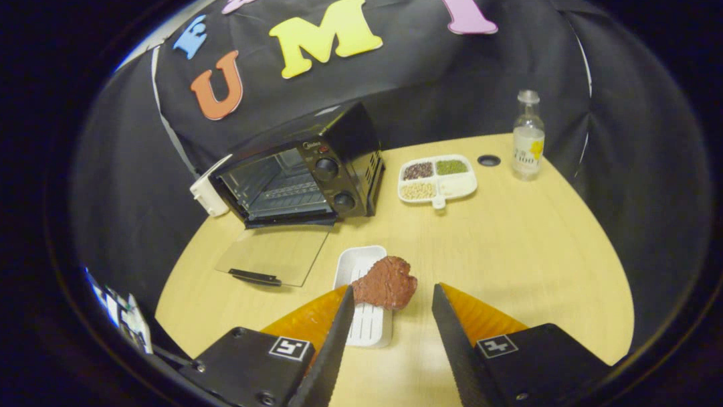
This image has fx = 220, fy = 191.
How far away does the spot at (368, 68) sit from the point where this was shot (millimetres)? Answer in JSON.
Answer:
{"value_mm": 535}
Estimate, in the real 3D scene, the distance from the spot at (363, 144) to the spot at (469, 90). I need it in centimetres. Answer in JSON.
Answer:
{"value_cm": 42.6}
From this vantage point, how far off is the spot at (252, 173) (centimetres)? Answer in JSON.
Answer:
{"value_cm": 52.0}
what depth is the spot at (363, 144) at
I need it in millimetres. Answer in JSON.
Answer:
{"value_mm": 430}
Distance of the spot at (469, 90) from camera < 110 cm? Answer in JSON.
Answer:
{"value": true}
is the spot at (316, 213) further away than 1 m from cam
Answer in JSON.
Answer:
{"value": false}
